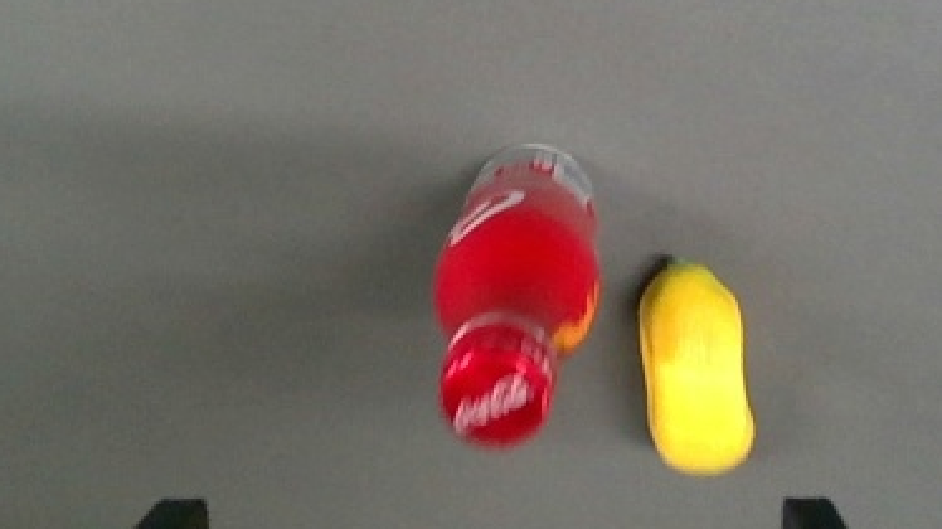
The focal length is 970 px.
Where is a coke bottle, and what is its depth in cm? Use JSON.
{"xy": [520, 270], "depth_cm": 25.4}
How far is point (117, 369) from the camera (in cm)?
41.5
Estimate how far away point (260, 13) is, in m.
0.38
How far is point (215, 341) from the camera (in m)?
0.41
